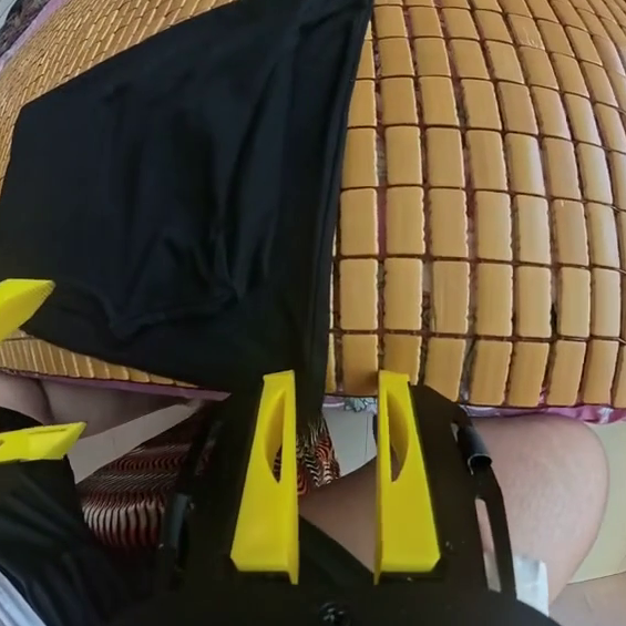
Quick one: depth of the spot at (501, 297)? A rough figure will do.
About 15 cm
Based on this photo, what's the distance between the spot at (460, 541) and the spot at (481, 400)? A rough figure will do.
About 12 cm
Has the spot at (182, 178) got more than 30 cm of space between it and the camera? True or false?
False
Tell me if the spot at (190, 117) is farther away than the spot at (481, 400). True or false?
True
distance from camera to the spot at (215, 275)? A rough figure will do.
About 17 cm
